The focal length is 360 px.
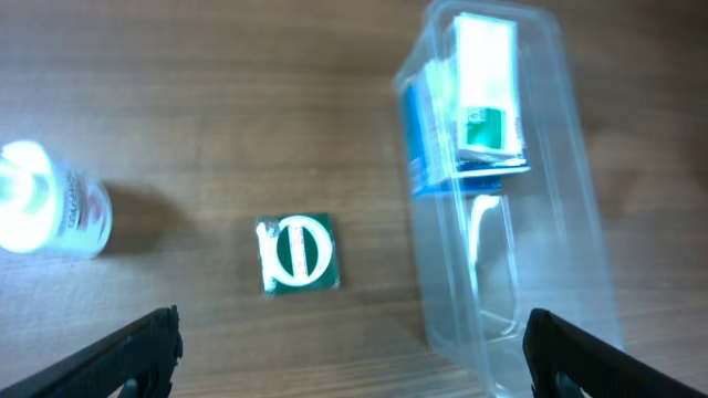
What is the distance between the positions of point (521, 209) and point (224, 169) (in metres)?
0.311

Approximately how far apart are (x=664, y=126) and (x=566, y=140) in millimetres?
288

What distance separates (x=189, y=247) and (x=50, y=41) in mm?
212

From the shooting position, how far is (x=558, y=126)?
0.323m

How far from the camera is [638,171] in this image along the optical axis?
0.452 metres

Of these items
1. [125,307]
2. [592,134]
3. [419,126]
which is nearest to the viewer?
[125,307]

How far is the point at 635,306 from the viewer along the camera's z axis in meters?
0.410

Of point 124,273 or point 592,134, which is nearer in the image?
point 124,273

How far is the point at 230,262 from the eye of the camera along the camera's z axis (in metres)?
0.306

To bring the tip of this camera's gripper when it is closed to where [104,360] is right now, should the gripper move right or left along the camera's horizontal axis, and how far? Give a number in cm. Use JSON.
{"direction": "left", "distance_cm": 4.7}

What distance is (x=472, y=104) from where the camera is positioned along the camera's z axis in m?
0.277

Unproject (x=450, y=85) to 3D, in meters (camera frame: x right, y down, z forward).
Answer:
(0.077, -0.092, 0.289)

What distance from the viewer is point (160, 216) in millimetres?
299

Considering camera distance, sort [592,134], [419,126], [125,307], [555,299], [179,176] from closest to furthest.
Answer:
[125,307] → [179,176] → [419,126] → [555,299] → [592,134]

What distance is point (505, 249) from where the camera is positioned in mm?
379

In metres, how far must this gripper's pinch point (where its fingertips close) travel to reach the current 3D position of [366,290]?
0.242

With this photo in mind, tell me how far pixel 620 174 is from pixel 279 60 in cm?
42.7

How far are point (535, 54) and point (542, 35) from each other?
1.7 centimetres

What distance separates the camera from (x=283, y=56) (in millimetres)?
355

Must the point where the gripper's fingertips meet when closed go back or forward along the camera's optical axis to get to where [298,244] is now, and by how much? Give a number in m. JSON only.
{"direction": "forward", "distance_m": 0.203}

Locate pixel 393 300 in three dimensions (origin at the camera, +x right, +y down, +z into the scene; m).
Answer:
(0.036, 0.094, 0.337)

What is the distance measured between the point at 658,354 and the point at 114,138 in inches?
23.82

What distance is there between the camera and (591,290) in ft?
1.199

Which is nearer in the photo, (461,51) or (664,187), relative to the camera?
(461,51)

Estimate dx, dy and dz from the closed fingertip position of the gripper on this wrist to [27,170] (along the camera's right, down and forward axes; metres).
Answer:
(-0.170, -0.049, 0.090)

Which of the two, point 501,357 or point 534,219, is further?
point 534,219

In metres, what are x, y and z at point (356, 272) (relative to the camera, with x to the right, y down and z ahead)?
(0.001, 0.067, 0.333)
